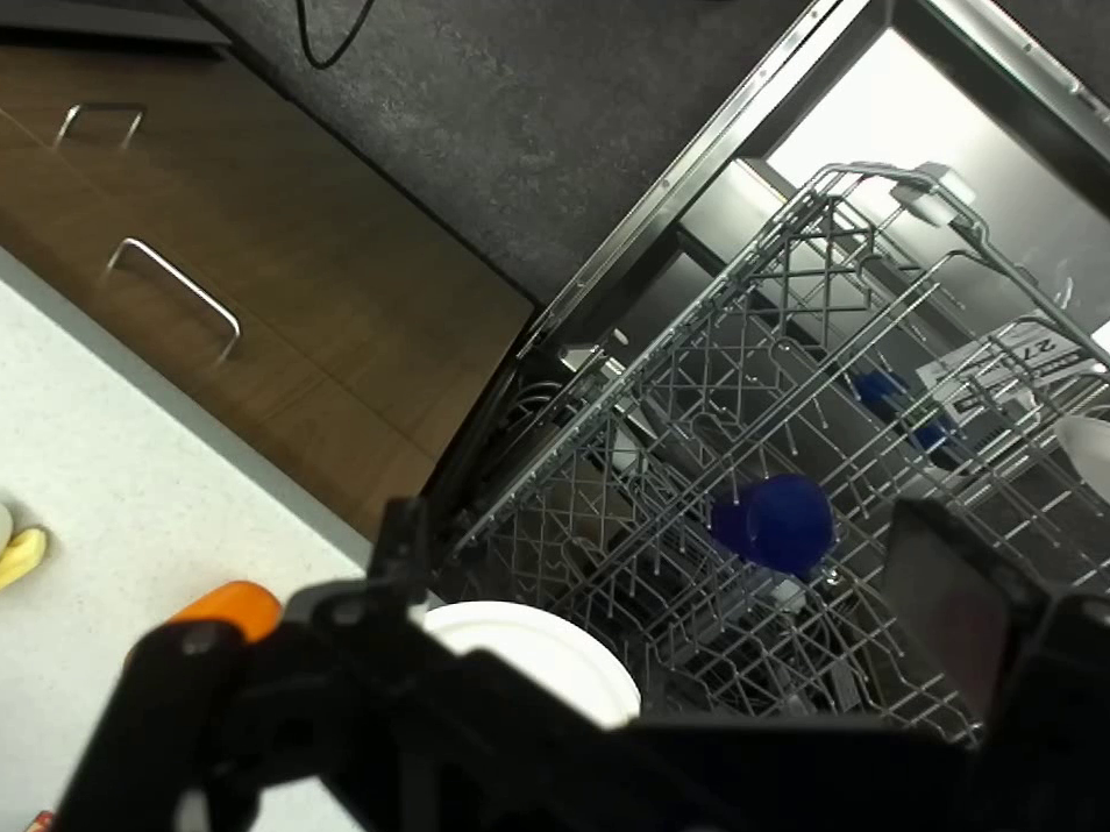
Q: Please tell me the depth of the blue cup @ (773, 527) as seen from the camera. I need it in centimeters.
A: 66.3 centimeters
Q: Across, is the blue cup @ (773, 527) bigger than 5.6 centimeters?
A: yes
